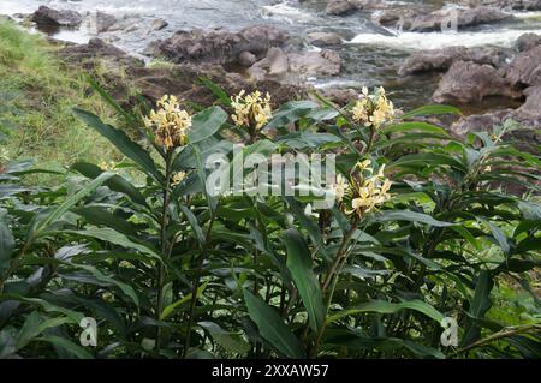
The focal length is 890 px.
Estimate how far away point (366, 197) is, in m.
2.92
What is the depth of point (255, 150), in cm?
301.1
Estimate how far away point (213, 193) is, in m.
2.98
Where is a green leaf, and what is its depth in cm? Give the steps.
Pixel: (388, 309)
Edge pixels: (327, 318), (440, 312)
Size in the image = sqrt((440 - 327)^2 + (318 - 312)^2) = 113 px
Real size ≈ 36.7 cm
Depth = focal length * real size / size in the image = 890 * 36.7 / 113 = 289.1 cm
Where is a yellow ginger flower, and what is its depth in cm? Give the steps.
Pixel: (368, 189)
Edge pixels: (361, 216), (370, 161)
Size in the image = sqrt((370 - 361)^2 + (216 - 161)^2) = 56 px
Real size ≈ 18.5 cm
Depth = focal length * real size / size in the image = 890 * 18.5 / 56 = 294.0 cm
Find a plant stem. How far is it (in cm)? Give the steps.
Pixel: (164, 244)
Edge pixels: (159, 349), (171, 150)
Size in the image = sqrt((171 - 159)^2 + (349 - 150)^2) = 199 px
Real size ≈ 72.3 cm
Depth = focal length * real size / size in the image = 890 * 72.3 / 199 = 323.4 cm
